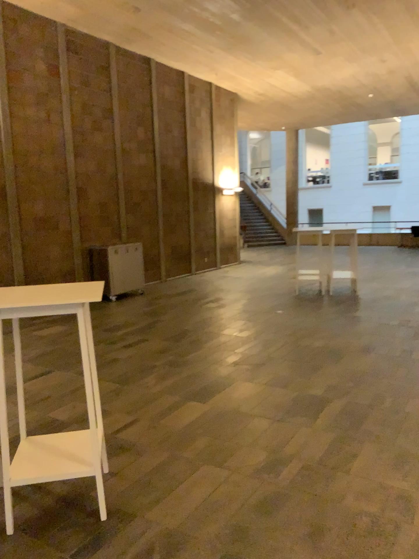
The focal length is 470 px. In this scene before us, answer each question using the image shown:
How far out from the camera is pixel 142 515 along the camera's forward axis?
2.44 meters

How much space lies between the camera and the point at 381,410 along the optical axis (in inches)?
140

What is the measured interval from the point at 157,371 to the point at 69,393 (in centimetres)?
87

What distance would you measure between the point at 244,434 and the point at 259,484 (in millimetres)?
615

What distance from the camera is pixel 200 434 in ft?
10.8

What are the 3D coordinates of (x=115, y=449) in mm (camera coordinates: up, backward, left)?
(-1143, -3107, 630)

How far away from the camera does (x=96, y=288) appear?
2.40 metres

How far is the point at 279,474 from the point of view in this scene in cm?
277

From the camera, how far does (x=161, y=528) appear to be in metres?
2.34

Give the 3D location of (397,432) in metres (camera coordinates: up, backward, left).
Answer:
(-1.06, -3.22, -1.29)

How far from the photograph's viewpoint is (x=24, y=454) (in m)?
2.52

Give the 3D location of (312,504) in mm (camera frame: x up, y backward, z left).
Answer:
(-1199, -2473, -538)

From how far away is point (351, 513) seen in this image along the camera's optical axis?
2.40 metres

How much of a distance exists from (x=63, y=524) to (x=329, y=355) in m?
3.20

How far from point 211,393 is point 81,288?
6.51ft

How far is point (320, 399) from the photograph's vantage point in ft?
12.5
